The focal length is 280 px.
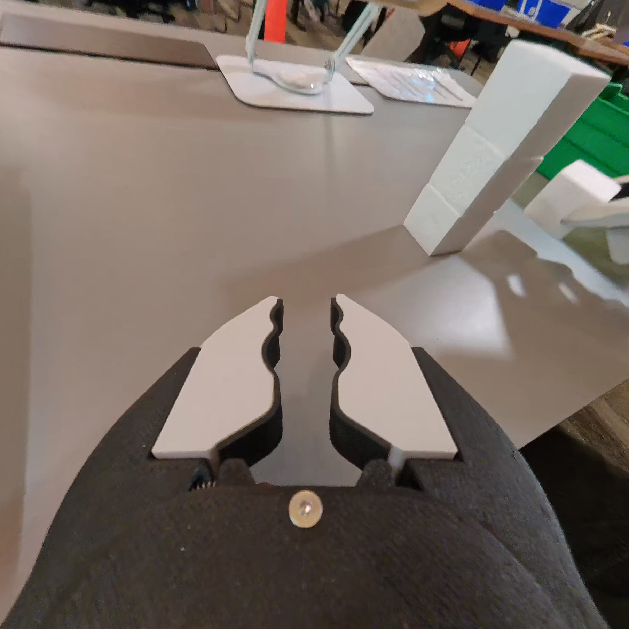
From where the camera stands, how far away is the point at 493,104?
203 millimetres

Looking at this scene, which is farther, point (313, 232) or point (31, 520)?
point (313, 232)

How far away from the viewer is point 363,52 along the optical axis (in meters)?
2.249

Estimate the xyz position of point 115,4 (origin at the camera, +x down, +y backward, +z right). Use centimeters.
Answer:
(-154.3, -140.1, -99.6)

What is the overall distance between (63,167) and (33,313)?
151 millimetres

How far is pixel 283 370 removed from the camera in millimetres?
180

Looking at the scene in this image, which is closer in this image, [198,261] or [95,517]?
[95,517]

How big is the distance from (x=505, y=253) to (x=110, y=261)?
0.374 meters

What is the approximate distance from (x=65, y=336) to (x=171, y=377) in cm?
13.1

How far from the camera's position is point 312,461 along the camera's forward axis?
154 mm

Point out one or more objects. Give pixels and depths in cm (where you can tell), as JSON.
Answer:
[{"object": "white stand base plate", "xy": [294, 88], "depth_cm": 42.9}, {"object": "clear bag", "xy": [410, 79]}, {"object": "green bin", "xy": [613, 135], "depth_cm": 38.5}]

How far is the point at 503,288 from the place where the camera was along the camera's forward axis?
27.8 centimetres

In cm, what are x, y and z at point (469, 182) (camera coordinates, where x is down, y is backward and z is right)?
(-10.6, -23.1, 12.5)

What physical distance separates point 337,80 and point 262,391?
24.01 inches

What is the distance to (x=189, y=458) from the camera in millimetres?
61

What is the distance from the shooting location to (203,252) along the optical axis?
0.220 m

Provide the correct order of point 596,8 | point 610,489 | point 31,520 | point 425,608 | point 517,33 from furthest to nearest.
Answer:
point 596,8, point 517,33, point 610,489, point 31,520, point 425,608

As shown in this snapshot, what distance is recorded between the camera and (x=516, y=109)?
0.192 metres
